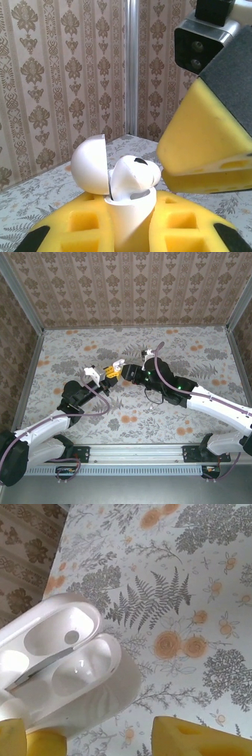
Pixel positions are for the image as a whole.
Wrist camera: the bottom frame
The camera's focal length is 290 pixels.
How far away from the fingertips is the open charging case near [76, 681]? 2.0 centimetres.
